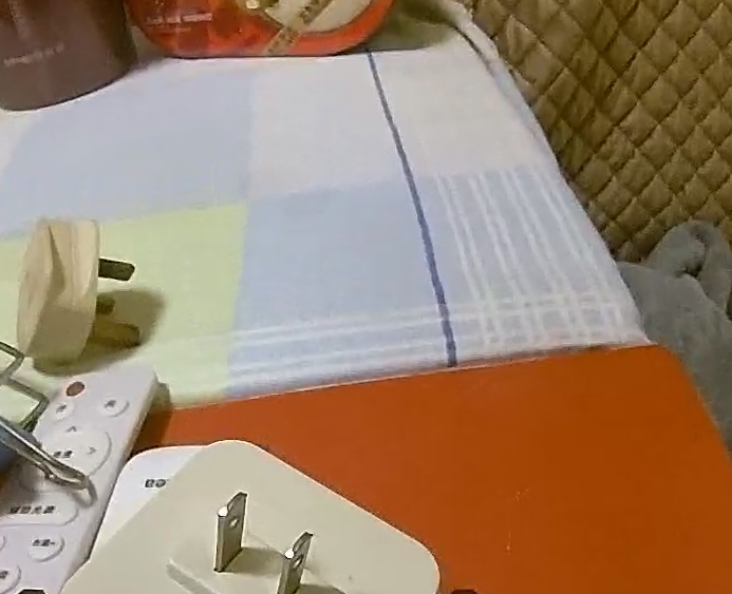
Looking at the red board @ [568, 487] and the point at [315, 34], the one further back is the point at [315, 34].
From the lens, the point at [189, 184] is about 15 inches away.
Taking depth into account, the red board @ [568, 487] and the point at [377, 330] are 4 inches apart.
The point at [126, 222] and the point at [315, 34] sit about 8 inches from each other.
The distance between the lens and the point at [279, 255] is 13 inches.
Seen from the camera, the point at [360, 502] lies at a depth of 9 inches.
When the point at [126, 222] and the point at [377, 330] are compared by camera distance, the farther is the point at [126, 222].
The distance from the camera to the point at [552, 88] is 24 inches.
